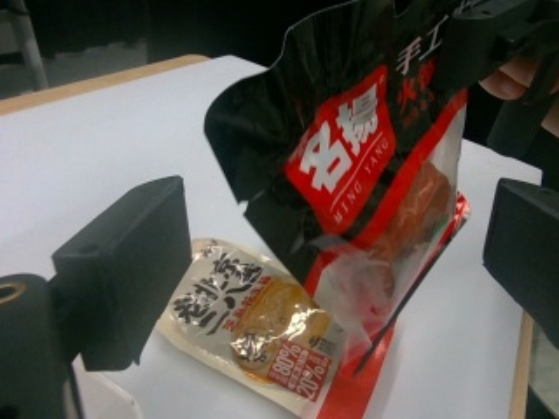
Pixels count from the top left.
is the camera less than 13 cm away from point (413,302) no
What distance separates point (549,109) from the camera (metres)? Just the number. 0.202
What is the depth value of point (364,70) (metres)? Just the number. 0.099
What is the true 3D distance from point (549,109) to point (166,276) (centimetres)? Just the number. 22.3
